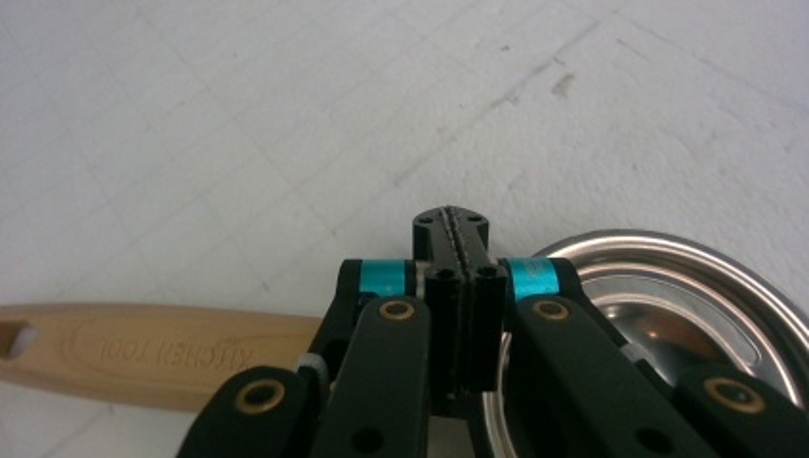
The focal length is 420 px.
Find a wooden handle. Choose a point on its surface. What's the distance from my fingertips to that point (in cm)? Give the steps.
Where the fingertips would meet: at (436, 252), depth ≈ 11.2 cm
Wooden handle: at (147, 355), depth ≈ 9.1 cm
Forward = object depth − fingertip depth = 9.1 − 11.2 = -2.1 cm
Right of the fingertips ≈ -6.6 cm
Down from the fingertips ≈ 2.2 cm
Distance = √(forward² + right² + down²) = √((-2.1)² + (-6.6)² + 2.2²) = 7.3 cm
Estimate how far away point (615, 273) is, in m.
0.09
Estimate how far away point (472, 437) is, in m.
0.08
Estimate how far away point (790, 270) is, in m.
0.10
